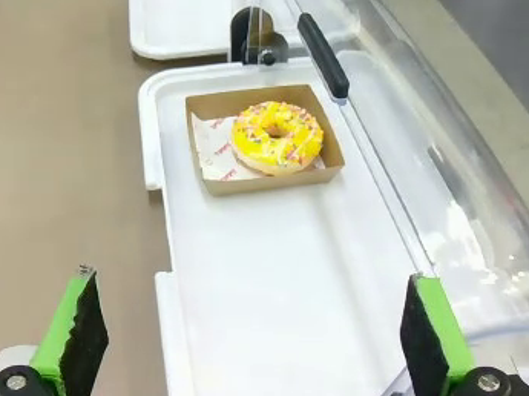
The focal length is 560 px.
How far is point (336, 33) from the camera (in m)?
0.420
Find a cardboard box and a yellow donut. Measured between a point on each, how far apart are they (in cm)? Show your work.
Cardboard box: pixel (227, 103), depth ≈ 61.6 cm
Yellow donut: pixel (278, 138), depth ≈ 56.9 cm
Offset in the image plane ≈ 6.5 cm
Depth offset = 61.6 - 56.9 = 4.7 cm
Total distance = sqrt(offset in the image plane^2 + depth offset^2) = sqrt(6.5^2 + 4.7^2) = 8.0 cm
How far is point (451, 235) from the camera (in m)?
0.293
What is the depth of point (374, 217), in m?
0.518
